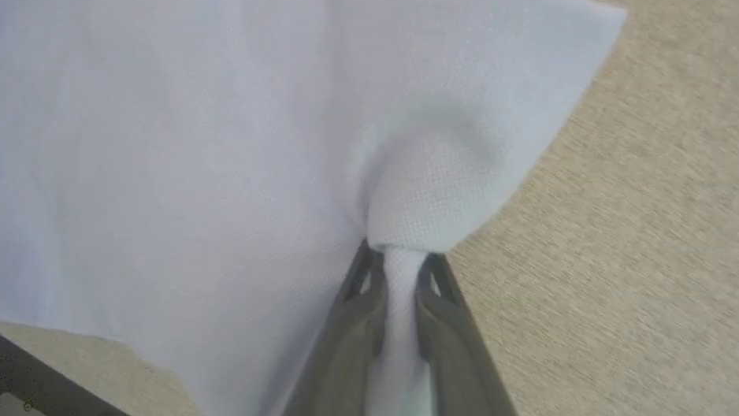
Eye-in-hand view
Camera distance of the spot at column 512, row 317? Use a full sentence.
The picture puts the spot at column 512, row 317 at a depth of 164 mm.
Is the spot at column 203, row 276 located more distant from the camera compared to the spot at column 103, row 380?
No.
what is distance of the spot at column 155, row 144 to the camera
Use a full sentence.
Looking through the camera, the spot at column 155, row 144 is about 166 mm away.
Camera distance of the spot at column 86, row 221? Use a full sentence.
The depth at the spot at column 86, row 221 is 176 mm.
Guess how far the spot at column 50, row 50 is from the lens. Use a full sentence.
The spot at column 50, row 50 lies at roughly 171 mm from the camera.
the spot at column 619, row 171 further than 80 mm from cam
Yes.
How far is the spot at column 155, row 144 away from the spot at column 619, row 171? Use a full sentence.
The distance separating the spot at column 155, row 144 and the spot at column 619, row 171 is roughly 197 mm.
